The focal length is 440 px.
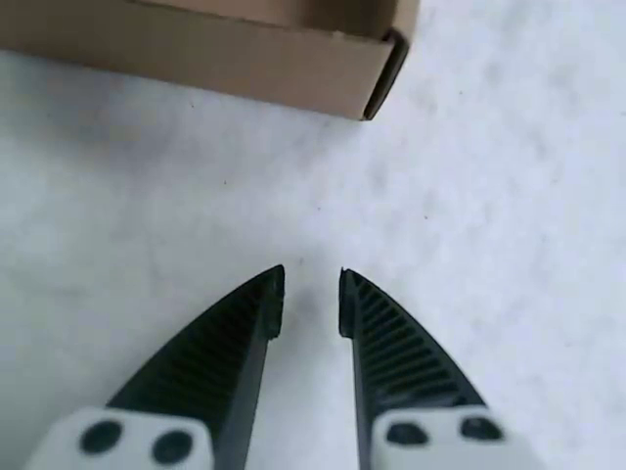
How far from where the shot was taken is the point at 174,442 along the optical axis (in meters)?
0.074

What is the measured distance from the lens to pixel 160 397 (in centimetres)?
8.7

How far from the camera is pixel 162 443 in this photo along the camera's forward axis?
0.238 feet

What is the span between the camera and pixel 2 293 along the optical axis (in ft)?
0.530

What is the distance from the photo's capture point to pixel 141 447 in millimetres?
70
